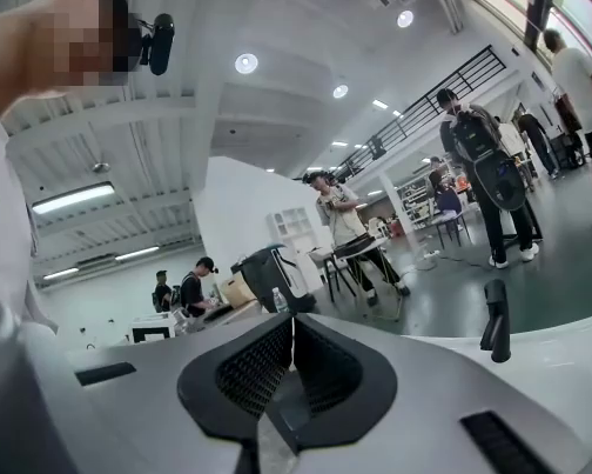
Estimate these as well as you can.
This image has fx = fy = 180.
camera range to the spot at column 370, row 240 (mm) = 1581
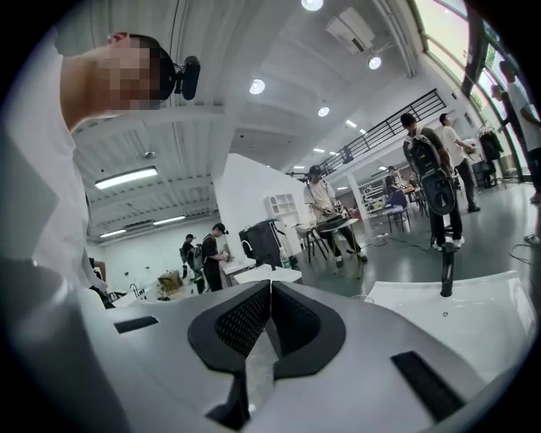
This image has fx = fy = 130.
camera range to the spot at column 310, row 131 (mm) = 6033
